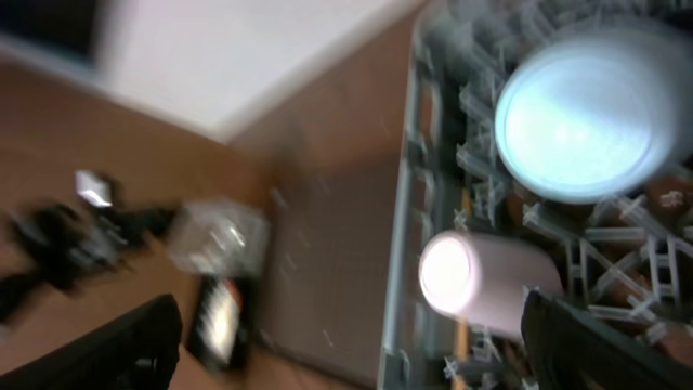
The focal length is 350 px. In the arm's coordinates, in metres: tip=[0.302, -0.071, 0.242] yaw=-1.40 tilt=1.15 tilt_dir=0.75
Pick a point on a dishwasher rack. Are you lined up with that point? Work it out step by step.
Dishwasher rack: pixel (474, 36)
Where the gripper would land if lowered straight down: (628, 344)
Error right in the image ≈ -0.035 m
Error up in the image ≈ 0.285 m
Image right, in the arm's axes = (cos(yaw), sin(yaw)) = (cos(-1.40), sin(-1.40)) = (0.170, -0.985)
Image up, in the arm's axes = (-sin(yaw), cos(yaw)) = (0.985, 0.170)
Move = error right × image right + error up × image up = -0.035 × (0.170, -0.985) + 0.285 × (0.985, 0.170) = (0.275, 0.083) m
New position = tip + move = (0.302, -0.071) + (0.275, 0.083) = (0.577, 0.012) m
Distance to move = √(0.275² + 0.083²) = 0.287 m
Lined up (within 0.02 m)? 0.287 ≥ 0.02, so no
